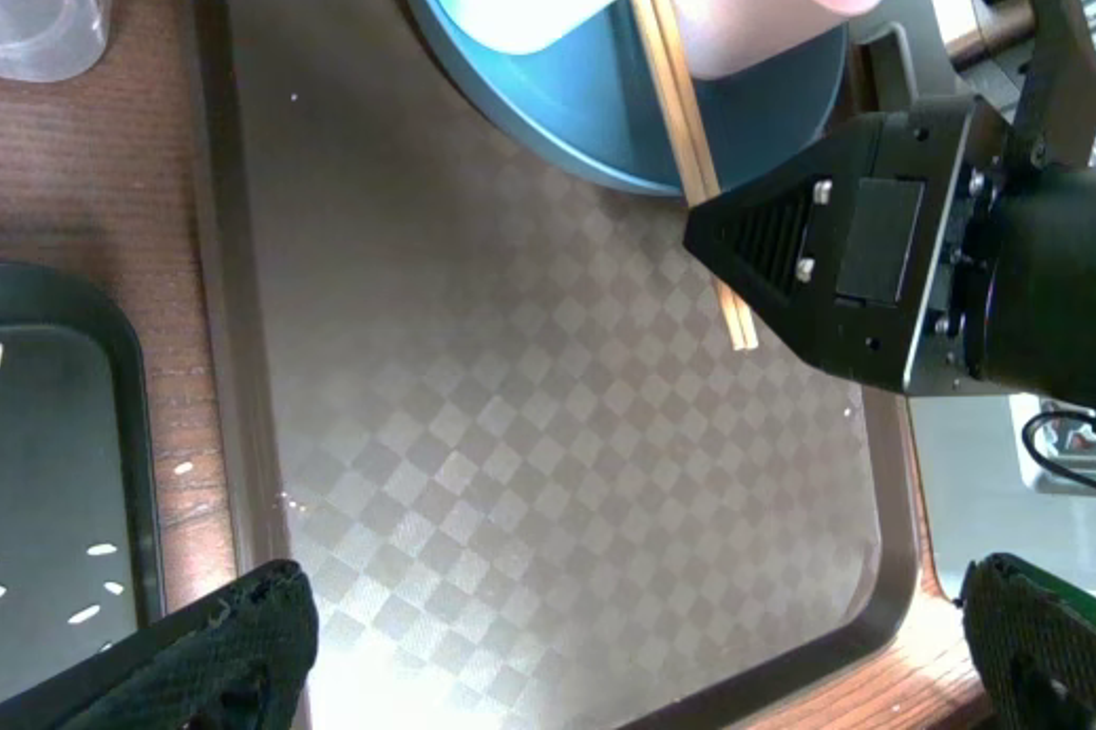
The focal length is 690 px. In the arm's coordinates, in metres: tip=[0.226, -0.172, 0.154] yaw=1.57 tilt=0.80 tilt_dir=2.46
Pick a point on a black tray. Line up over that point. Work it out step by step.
Black tray: pixel (53, 488)
Going straight down, the gripper lands at: (372, 502)
Offset right in the image ≈ -0.084 m
Offset up in the image ≈ 0.007 m
Image right, in the arm's axes = (cos(yaw), sin(yaw)) = (cos(1.57), sin(1.57)) = (0.001, 1.000)
Image up, in the arm's axes = (-sin(yaw), cos(yaw)) = (-1.000, 0.001)
Move = offset right * image right + offset up * image up = -0.084 * (0.001, 1.000) + 0.007 * (-1.000, 0.001) = (-0.007, -0.084) m
Target = tip + move = (0.226, -0.172) + (-0.007, -0.084) = (0.219, -0.256) m
Length of the move = sqrt((-0.007)^2 + (-0.084)^2) = 0.084 m
Lined up to begin with (within 0.02 m)? 0.084 >= 0.02, so no
